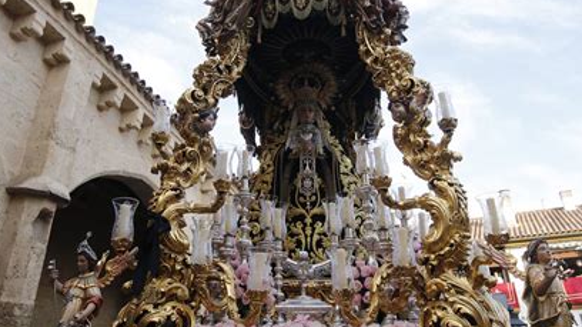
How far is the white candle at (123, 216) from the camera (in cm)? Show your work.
Opposite edges: (125, 196), (123, 239)
True span ≈ 33.9 cm
Apparent span = √((125 − 123)² + (239 − 196)²) = 43 px
Focal length ≈ 450 px
Distance from the camera = focal length × true span / apparent span = 450 × 33.9 / 43 = 354.8 cm
